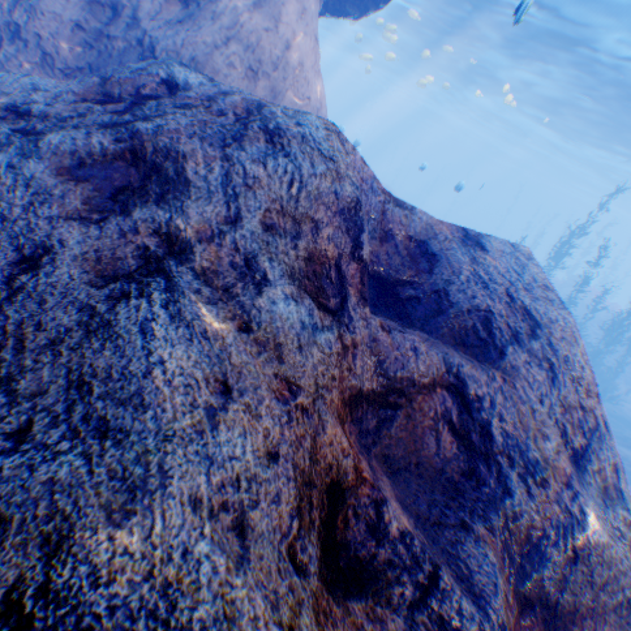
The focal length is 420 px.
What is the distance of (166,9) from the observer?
6430 mm

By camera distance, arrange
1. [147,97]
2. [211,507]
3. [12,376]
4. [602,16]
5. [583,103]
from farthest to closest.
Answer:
[583,103]
[602,16]
[147,97]
[12,376]
[211,507]

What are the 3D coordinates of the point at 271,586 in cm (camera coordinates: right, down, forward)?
(-15, 96, 158)

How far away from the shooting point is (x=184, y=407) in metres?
1.79

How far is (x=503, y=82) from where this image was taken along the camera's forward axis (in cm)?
2729

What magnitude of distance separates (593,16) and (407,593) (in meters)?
19.3

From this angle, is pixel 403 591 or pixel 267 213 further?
pixel 267 213

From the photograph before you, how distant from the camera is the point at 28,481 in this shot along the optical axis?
148 centimetres

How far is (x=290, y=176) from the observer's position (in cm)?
323

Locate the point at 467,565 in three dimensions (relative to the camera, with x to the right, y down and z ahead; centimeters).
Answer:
(88, 142, 248)

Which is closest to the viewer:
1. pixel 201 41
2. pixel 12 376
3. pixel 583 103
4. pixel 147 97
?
pixel 12 376

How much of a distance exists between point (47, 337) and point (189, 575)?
1.29 meters

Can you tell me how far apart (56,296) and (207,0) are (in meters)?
6.52

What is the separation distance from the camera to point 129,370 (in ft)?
6.16

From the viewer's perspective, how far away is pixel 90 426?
1.69 meters

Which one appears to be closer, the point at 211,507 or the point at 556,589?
the point at 211,507

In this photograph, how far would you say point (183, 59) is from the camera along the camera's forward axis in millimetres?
6244

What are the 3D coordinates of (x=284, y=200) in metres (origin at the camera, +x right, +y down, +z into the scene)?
(-0.23, -0.89, 3.14)

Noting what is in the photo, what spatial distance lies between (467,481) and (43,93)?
16.6 ft

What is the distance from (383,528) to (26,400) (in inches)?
70.0

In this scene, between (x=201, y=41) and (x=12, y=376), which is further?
(x=201, y=41)

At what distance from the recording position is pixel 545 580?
9.42 ft

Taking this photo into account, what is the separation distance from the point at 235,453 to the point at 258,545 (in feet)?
1.15
